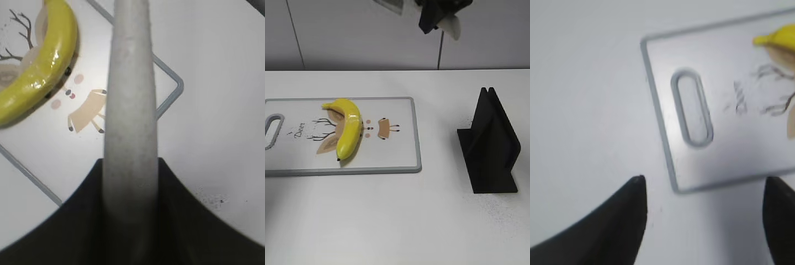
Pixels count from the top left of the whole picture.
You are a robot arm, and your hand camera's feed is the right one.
To get my fingers lined up with the board at (687,176), which way and how far do I move sideways? Give it in inches.
Left by 0.8 inches
What's the forward offset of the board at (687,176) from the fingertips along the tool axis?
a) 8.0 inches
b) 23.8 inches
c) 13.8 inches
a
